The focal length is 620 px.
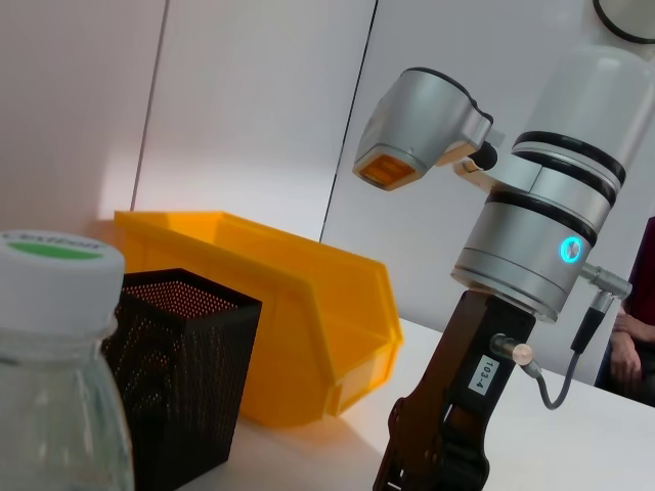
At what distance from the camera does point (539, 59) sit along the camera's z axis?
777 mm

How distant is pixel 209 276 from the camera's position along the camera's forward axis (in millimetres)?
462

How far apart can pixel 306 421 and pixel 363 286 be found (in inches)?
5.63

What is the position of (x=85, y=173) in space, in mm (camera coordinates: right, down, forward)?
(-179, -57, 479)

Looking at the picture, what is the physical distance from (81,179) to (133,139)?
0.195 ft

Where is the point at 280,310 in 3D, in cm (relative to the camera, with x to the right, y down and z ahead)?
(-2.8, 4.3, 43.3)

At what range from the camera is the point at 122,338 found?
1.130 feet

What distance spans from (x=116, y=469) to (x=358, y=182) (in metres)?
0.742

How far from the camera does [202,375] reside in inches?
13.76

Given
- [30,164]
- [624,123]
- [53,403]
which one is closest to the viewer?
[53,403]

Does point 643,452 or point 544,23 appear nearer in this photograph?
point 643,452

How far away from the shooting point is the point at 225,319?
1.160ft

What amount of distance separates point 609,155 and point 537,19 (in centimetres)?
51.4

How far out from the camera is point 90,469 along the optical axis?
15.2 cm

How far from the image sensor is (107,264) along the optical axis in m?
0.149

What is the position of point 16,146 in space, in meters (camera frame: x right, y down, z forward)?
(-0.202, -0.068, 0.420)

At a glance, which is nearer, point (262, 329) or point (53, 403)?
point (53, 403)

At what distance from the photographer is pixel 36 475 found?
0.468 ft

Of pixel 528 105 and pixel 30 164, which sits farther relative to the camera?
pixel 528 105

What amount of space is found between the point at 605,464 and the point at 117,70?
512 millimetres

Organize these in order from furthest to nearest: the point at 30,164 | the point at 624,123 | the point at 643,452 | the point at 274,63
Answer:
the point at 274,63
the point at 643,452
the point at 30,164
the point at 624,123

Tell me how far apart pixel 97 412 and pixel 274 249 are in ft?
1.406

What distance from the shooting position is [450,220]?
2.730 feet
